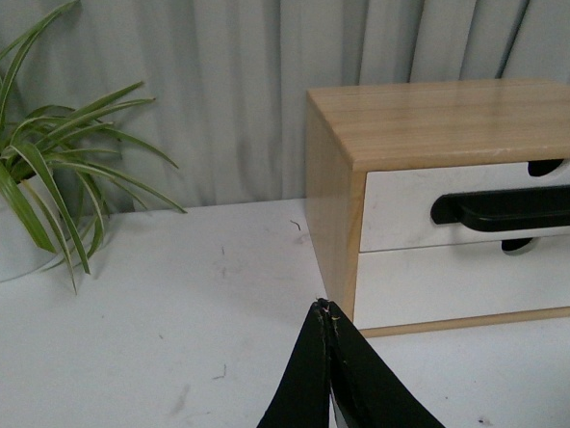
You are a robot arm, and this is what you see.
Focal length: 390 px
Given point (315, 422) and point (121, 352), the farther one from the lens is point (121, 352).
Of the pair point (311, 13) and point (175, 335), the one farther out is point (311, 13).
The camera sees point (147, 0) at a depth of 50 cm.
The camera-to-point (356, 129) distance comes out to 37 cm.
